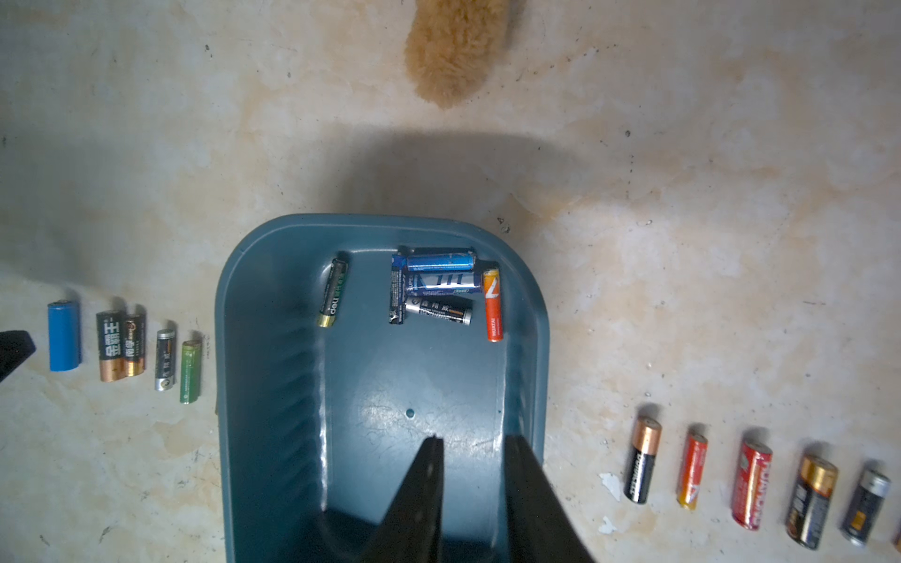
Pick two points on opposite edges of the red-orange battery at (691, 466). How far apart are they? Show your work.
Physical span ≈ 4.5 cm
Edge pixels: (684, 508), (698, 433)
Span in pixels = √((698 − 684)² + (508 − 433)²) = 76 px
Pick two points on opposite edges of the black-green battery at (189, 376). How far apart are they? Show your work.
Physical span ≈ 4.5 cm
Edge pixels: (189, 403), (191, 340)
Span in pixels = √((191 − 189)² + (403 − 340)²) = 63 px
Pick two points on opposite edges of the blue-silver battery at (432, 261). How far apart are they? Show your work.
Physical span ≈ 4.3 cm
Edge pixels: (406, 261), (475, 261)
Span in pixels = 475 − 406 = 69 px
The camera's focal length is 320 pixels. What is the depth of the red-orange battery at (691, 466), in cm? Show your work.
Depth = focal length × physical span ÷ span in pixels = 320 × 4.5 ÷ 76 = 18.9 cm
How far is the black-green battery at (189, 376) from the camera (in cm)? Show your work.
Depth = focal length × physical span ÷ span in pixels = 320 × 4.5 ÷ 63 = 22.9 cm
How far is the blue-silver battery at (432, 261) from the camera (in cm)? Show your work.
Depth = focal length × physical span ÷ span in pixels = 320 × 4.3 ÷ 69 = 19.9 cm
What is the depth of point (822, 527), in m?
0.187
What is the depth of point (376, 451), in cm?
22.3
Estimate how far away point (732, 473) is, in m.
0.201
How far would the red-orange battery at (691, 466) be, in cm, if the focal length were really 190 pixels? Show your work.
Depth = focal length × physical span ÷ span in pixels = 190 × 4.5 ÷ 76 = 11.2 cm
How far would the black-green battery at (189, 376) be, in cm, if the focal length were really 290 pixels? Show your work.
Depth = focal length × physical span ÷ span in pixels = 290 × 4.5 ÷ 63 = 20.7 cm
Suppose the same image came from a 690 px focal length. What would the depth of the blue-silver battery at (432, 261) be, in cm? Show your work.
Depth = focal length × physical span ÷ span in pixels = 690 × 4.3 ÷ 69 = 43.0 cm
